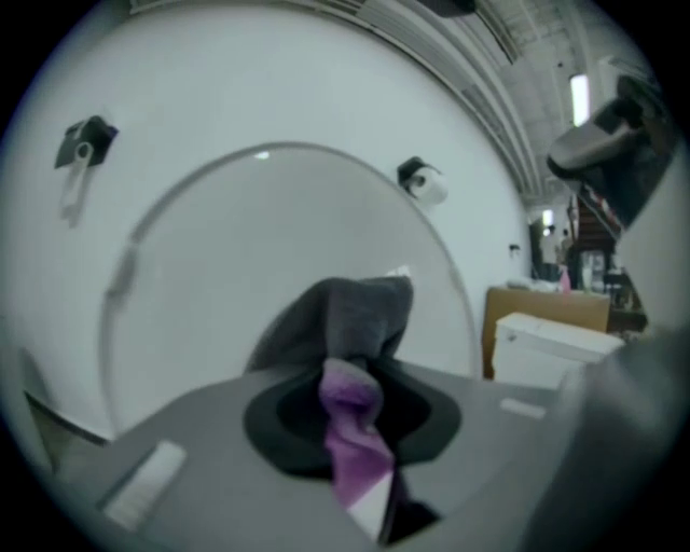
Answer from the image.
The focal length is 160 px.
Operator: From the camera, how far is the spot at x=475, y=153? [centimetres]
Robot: Approximately 94.8 cm.
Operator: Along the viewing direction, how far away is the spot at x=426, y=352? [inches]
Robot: The spot at x=426, y=352 sits about 6.3 in away.
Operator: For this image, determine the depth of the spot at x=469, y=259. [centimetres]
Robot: That's 76.2 cm.
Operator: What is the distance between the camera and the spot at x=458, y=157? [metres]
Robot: I'd say 0.764 m.
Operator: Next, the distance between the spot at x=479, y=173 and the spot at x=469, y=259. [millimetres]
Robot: Straight line: 825 mm.
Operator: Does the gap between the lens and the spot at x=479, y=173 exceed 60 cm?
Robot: Yes.
